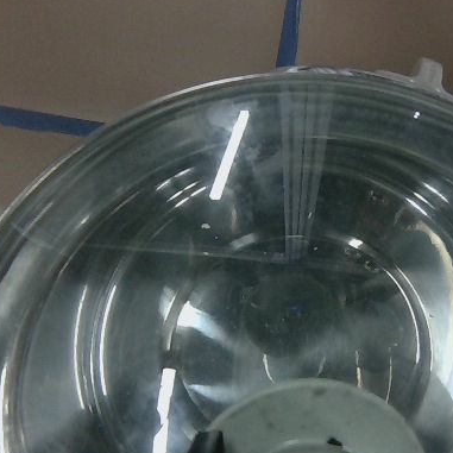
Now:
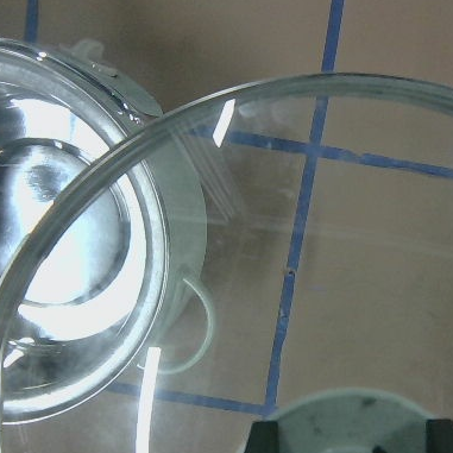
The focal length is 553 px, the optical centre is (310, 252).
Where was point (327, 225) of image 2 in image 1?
out of view
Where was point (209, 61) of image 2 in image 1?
out of view
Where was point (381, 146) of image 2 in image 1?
out of view
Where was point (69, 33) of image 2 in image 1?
[342, 65]
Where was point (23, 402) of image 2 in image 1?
out of view
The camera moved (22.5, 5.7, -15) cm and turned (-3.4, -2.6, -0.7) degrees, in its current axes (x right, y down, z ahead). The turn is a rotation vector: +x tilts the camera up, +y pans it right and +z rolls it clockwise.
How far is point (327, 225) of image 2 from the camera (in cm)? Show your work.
Match in image 1: out of view, so can't triangulate
Estimated depth ≈ 46.9 cm
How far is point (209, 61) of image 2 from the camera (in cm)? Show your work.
Match in image 1: out of view, so can't triangulate
Estimated depth ≈ 44.7 cm
